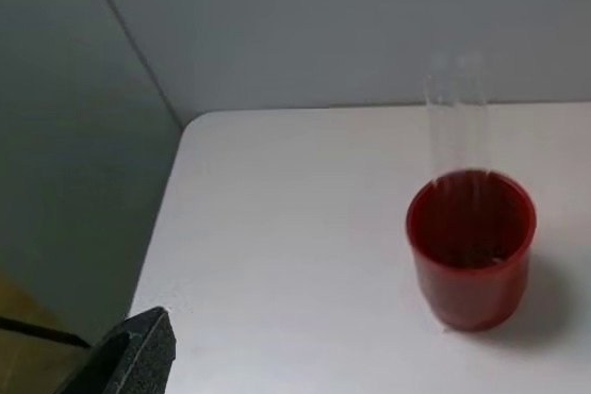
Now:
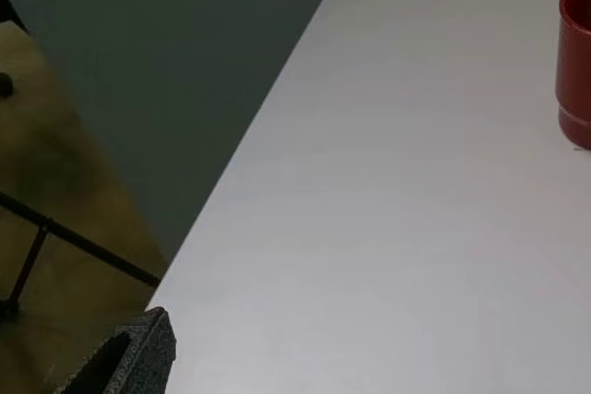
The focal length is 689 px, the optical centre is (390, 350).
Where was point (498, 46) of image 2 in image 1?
[362, 204]
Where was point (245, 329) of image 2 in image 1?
out of view
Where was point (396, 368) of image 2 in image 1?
out of view
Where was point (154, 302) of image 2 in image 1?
out of view
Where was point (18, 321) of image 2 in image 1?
out of view
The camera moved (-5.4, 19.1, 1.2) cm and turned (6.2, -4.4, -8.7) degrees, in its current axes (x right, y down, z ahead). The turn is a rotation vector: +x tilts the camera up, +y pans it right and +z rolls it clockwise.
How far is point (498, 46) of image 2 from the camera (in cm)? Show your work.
Same point in image 1: (362, 204)
Lens distortion: small
With the camera's turn undone = (362, 204) rotated by (-6.2, 4.4, 8.7) degrees = (431, 282)
Shift in y = 282 - 46 = 236 px
Pixels from centre = 282 - 350 = -68 px
Depth = (focal length × move down - pixels from centre × move ahead) / shift = (689 × 19.1 - (-68) × 1.2) / 236 = (13159.9 - (-81.6)) / 236 = 13241.5 / 236 = 56.1 cm
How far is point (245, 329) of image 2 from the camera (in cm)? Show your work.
Same point in image 1: out of view, so can't triangulate
Depth by eye ≈ 42.8 cm
